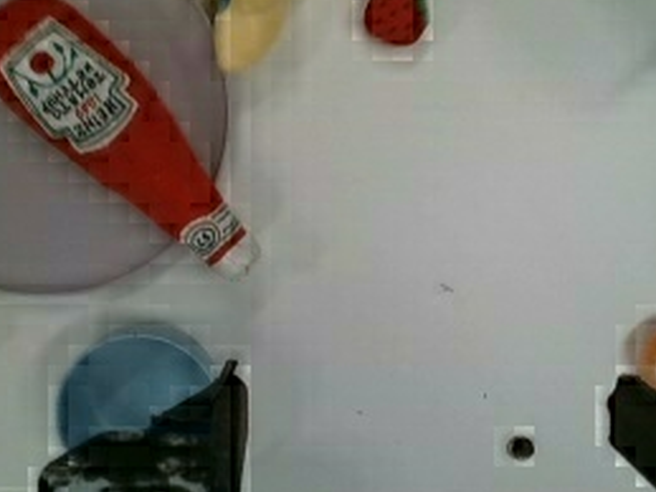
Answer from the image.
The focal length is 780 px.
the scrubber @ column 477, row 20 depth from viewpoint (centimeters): no scrubber in this image
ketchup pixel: column 105, row 125
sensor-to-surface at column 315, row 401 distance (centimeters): 51.9
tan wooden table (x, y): not found
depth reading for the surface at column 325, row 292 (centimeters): 52.9
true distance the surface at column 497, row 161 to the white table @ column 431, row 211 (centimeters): 5.8
